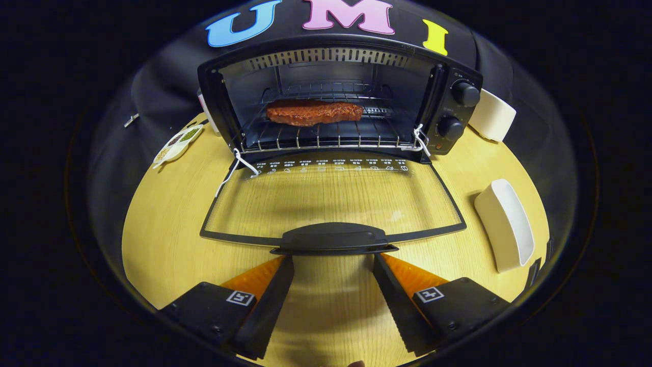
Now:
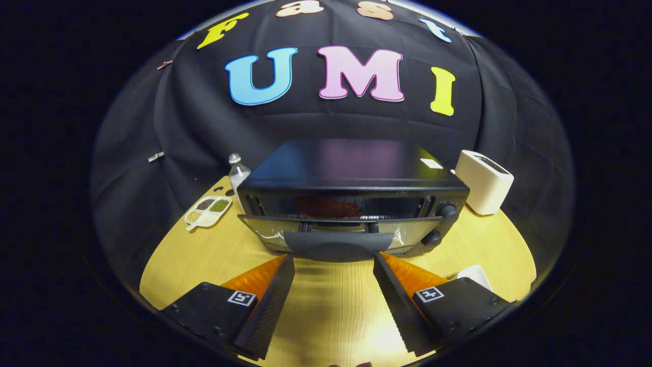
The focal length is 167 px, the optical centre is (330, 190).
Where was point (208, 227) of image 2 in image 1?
[175, 159]
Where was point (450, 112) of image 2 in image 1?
[444, 51]
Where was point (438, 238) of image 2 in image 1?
[458, 124]
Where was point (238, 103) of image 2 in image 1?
[215, 46]
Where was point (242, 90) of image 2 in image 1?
[220, 36]
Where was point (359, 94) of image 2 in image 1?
[346, 22]
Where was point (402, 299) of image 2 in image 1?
on the gripper
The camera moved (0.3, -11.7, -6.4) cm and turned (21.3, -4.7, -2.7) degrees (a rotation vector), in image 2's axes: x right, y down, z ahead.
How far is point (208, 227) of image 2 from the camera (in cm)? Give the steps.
Same point in image 1: (175, 159)
Lens distortion: too large to triangulate
Depth by eye ≈ 37.6 cm
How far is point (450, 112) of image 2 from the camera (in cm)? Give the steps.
Same point in image 1: (444, 51)
Lens distortion: too large to triangulate
Depth by eye ≈ 56.9 cm
